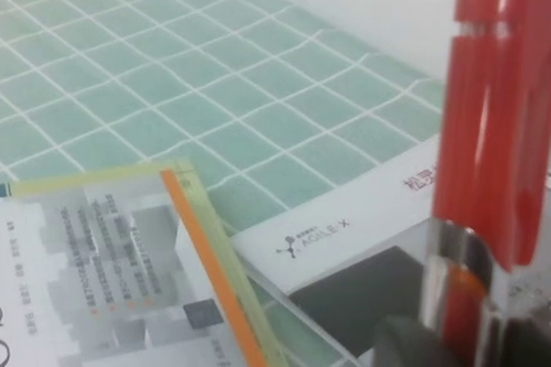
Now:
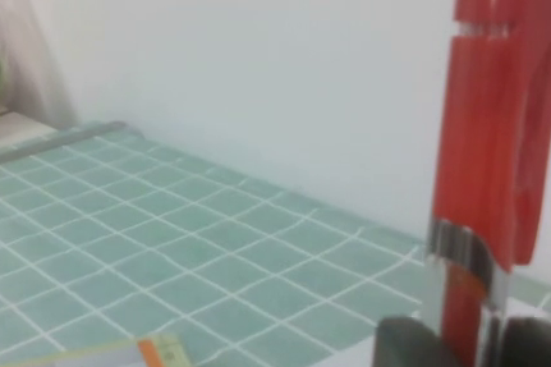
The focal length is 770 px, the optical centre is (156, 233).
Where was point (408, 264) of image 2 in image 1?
[406, 97]
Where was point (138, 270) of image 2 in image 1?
[145, 85]
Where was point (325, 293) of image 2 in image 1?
[326, 124]
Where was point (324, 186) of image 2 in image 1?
[330, 5]
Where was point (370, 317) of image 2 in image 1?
[368, 152]
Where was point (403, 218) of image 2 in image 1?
[406, 49]
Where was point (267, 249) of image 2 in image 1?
[272, 72]
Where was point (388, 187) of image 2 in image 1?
[396, 16]
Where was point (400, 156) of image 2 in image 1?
out of view
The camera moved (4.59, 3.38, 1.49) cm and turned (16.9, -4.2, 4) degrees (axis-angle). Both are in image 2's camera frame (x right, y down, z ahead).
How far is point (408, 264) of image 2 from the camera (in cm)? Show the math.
In image 1: (406, 97)
Lens distortion: small
With the camera's turn undone = (406, 97) rotated by (-16.9, 4.2, -4) degrees = (465, 306)
Shift in x = 465 − 408 = 57 px
Pixels from centre = 465 − 156 = 309 px
Depth = (focal length × move right − pixels from centre × move ahead) / shift = (770 × 4.59 − 309 × 1.49) / 57 = (3534.3 − 460.41) / 57 = 3073.89 / 57 = 53.9 cm
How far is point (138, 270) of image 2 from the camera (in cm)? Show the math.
In image 1: (145, 85)
Lens distortion: small
With the camera's turn undone = (145, 85) rotated by (-16.9, 4.2, -4) degrees = (199, 313)
Shift in x = 199 − 138 = 61 px
Pixels from centre = 199 − 156 = 43 px
Depth = (focal length × move right − pixels from centre × move ahead) / shift = (770 × 4.59 − 43 × 1.49) / 61 = (3534.3 − 64.07) / 61 = 3470.23 / 61 = 56.9 cm
